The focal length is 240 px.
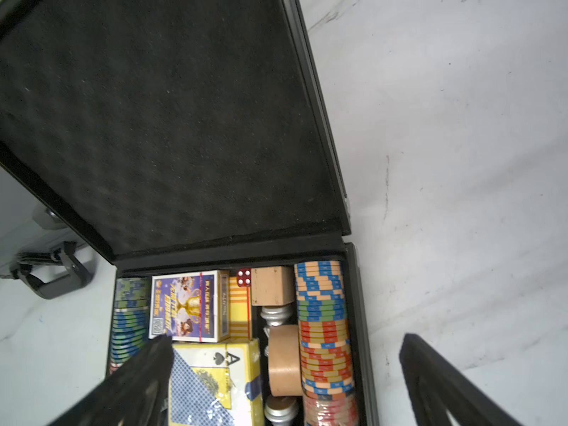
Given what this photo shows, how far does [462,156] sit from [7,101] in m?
0.361

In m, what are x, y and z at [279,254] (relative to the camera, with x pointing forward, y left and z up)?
(0.210, 0.004, -0.034)

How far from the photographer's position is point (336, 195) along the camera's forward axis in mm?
175

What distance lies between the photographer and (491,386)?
0.539ft

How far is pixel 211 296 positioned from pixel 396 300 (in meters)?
0.164

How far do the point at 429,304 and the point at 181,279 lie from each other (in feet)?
0.737

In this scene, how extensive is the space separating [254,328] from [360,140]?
0.648 feet

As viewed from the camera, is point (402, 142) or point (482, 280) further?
point (402, 142)

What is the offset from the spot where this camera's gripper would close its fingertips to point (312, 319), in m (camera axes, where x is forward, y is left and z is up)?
(0.082, -0.020, -0.023)

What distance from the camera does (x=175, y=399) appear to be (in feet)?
0.723

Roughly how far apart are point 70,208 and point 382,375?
33.4 cm

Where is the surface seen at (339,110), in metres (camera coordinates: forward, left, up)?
(0.254, -0.059, 0.102)

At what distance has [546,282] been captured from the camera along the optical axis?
0.163 metres

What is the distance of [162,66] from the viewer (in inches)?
5.71

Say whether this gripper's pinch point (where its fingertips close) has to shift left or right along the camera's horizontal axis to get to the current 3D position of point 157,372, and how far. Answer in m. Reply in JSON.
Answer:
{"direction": "left", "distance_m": 0.046}

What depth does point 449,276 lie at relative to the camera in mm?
186

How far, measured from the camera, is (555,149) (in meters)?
0.174

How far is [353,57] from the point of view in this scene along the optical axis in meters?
0.258

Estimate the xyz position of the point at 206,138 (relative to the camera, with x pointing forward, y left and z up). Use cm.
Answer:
(16.9, 5.5, 4.9)

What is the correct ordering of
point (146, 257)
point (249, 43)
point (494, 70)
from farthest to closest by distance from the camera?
point (146, 257) > point (494, 70) > point (249, 43)

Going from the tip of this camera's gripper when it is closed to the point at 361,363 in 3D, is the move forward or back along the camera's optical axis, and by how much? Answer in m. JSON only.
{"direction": "forward", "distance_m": 0.075}

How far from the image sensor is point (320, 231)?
194 millimetres

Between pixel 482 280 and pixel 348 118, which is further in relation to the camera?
pixel 348 118

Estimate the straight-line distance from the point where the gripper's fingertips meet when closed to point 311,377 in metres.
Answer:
0.099

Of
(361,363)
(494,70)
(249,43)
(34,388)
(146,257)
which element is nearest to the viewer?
(249,43)

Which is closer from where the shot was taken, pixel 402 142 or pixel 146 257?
pixel 402 142

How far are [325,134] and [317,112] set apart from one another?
0.013 meters
